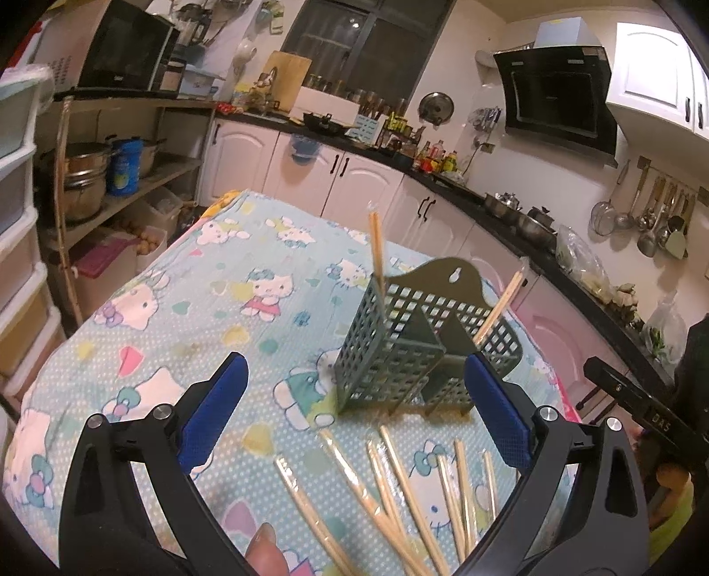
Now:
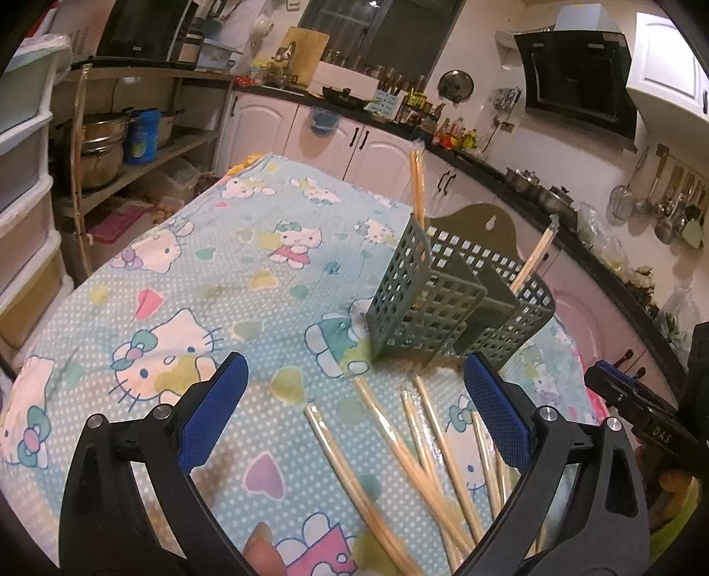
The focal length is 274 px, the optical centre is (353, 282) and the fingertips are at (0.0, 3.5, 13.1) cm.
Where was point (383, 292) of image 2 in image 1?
[348, 347]
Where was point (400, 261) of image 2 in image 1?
[362, 320]
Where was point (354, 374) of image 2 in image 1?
[320, 426]
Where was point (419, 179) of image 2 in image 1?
[379, 240]
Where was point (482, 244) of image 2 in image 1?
[447, 296]
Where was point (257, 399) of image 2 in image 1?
[231, 453]
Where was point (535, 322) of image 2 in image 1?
[501, 369]
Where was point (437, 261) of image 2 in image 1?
[395, 325]
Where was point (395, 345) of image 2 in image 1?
[359, 398]
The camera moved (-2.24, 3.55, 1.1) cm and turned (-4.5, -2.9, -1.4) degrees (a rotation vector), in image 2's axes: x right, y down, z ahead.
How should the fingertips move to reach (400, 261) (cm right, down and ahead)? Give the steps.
Match in image 1: (362, 320)
Lens distortion: small
Corrected for the turn = (362, 320) rotated by (4.5, 2.9, 1.4) degrees = (375, 299)
Parallax in y = 299 - 261 = 38 px
Pixels from centre = 299 - 282 = 17 px
Depth = (focal length · move down - pixels from centre · move ahead) / parallax = (274 · 3.55 - 17 · 1.1) / 38 = (972.7 - 18.7) / 38 = 954 / 38 = 25.1 cm
Right of the camera = (x - centre x) · depth / focal length = (400 - 353) · 25.1 / 274 = 4.3 cm
Down from the camera = (y - centre y) · depth / focal length = (261 - 282) · 25.1 / 274 = -1.9 cm
From the fingertips = (right, down, depth) - fingertips = (4.3, -1.9, 25.1) - (0.0, 3.5, 13.1) = (4.3, -5.4, 12.0) cm
Between the fingers? no
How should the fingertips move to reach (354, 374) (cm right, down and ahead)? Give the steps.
Match in image 1: (320, 426)
Lens distortion: too large to triangulate
Depth ≈ 22.9 cm
Right of the camera ≈ 0.0 cm
Down from the camera ≈ 8.0 cm
From the fingertips = (right, down, depth) - fingertips = (0.0, 8.0, 22.9) - (0.0, 3.5, 13.1) = (0.0, 4.5, 9.8) cm
Between the fingers? no
